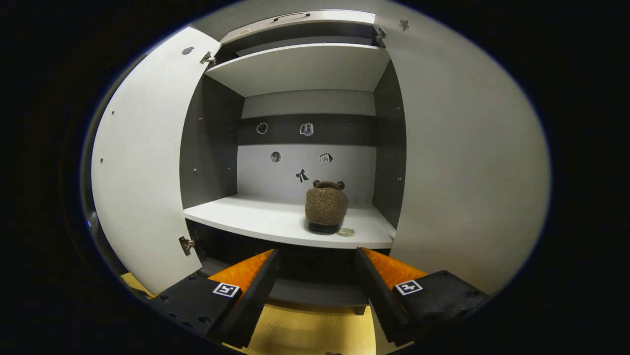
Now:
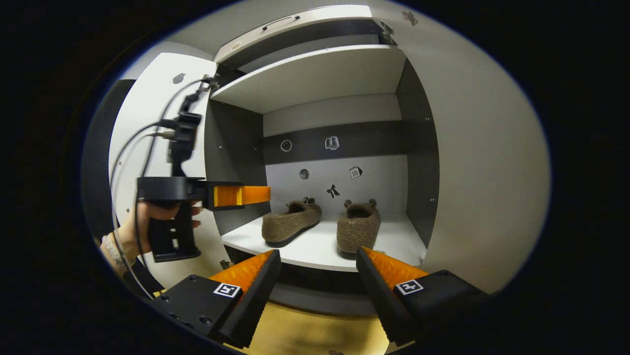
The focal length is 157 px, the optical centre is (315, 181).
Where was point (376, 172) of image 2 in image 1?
[345, 161]
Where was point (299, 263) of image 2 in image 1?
[263, 236]
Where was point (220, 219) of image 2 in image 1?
[185, 193]
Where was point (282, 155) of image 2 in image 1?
[256, 136]
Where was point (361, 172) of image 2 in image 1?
[331, 159]
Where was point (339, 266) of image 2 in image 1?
[307, 240]
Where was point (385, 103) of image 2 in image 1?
[362, 100]
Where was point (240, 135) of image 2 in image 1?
[221, 112]
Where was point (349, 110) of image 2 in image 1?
[328, 102]
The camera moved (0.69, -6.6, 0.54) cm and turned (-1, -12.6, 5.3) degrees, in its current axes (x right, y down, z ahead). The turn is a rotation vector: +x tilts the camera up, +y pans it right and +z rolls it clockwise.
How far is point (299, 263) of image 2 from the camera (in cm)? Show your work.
In image 1: (263, 236)
Lens distortion: too large to triangulate
Depth by eye: about 26.1 cm
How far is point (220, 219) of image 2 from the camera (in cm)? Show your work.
In image 1: (185, 193)
Lens distortion: too large to triangulate
Depth by eye: about 35.8 cm
